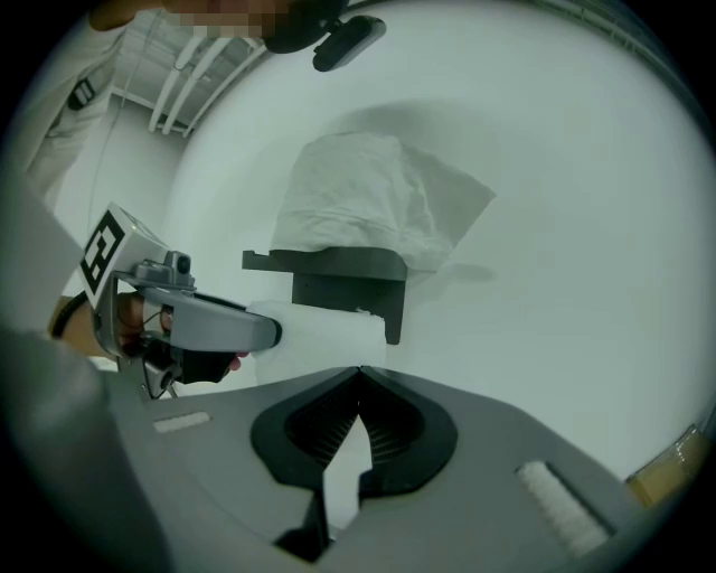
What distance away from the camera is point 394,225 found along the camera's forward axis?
13.3 centimetres

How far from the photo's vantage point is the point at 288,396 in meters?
0.064

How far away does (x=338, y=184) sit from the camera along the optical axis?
0.108 metres

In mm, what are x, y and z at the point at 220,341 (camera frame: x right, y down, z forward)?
(-95, 40, 92)

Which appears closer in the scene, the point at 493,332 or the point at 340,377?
the point at 340,377

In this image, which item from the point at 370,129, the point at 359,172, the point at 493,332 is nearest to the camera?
the point at 359,172

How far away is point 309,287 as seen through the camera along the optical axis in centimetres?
24.0

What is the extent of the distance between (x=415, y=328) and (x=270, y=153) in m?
0.437

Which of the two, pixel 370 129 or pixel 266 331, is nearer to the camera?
pixel 266 331

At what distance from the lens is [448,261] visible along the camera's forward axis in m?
0.172

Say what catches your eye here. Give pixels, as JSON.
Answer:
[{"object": "holder", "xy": [335, 280]}]

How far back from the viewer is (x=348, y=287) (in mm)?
215

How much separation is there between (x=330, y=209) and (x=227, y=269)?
0.368 m

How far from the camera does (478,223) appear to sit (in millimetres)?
158

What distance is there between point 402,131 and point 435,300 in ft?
0.770

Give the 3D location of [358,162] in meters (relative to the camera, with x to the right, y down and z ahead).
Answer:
(-0.001, -0.086, 0.107)

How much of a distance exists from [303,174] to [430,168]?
100mm

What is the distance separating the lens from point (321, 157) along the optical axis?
11.0cm
